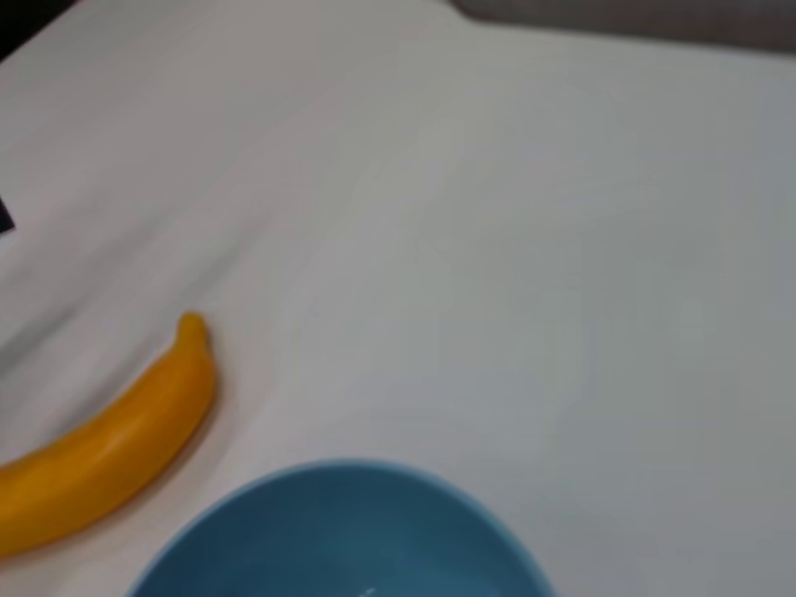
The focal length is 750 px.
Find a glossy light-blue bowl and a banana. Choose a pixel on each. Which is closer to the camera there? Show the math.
Glossy light-blue bowl: at (341, 527), depth ≈ 27.5 cm
Banana: at (67, 484), depth ≈ 33.1 cm
Depths: 27.5 < 33.1
Closer to the camera: glossy light-blue bowl
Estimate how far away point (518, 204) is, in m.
0.415
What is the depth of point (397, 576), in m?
0.279
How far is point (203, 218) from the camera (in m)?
0.482
